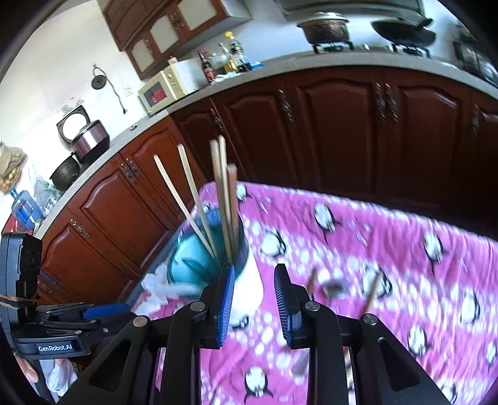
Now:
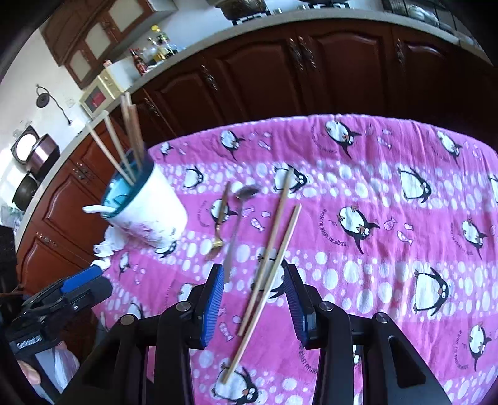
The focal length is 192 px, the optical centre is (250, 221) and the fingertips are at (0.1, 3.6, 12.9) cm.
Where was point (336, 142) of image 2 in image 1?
[428, 257]
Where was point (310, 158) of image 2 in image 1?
[401, 267]
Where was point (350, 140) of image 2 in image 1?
[439, 259]
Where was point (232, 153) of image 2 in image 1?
[325, 234]
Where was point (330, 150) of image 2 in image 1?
[420, 263]
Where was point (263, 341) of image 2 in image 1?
out of view
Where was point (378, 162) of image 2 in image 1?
[453, 282]
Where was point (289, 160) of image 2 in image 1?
[381, 262]
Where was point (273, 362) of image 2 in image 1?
out of view
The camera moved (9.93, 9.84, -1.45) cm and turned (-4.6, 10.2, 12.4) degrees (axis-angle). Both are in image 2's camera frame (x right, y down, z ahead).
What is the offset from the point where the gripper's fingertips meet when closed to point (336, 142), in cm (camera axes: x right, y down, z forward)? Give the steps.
In image 1: (428, 257)
Lens distortion: too large to triangulate
Depth by eye ≈ 24.5 cm
Right of the camera ≈ 12.6 cm
Down from the camera ≈ -11.6 cm
Offset = (right, down, depth) - fingertips = (12.6, -11.6, 24.5) - (0.1, 3.6, 12.9) = (12.5, -15.2, 11.6) cm
Between the fingers? no
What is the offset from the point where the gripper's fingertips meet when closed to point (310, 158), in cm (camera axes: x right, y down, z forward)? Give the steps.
In image 1: (401, 267)
Lens distortion: too large to triangulate
Depth by eye ≈ 27.0 cm
Right of the camera ≈ 9.0 cm
Down from the camera ≈ -9.4 cm
Offset = (right, down, depth) - fingertips = (9.0, -9.4, 27.0) - (0.1, 3.6, 12.9) = (8.9, -13.0, 14.1) cm
Between the fingers? no
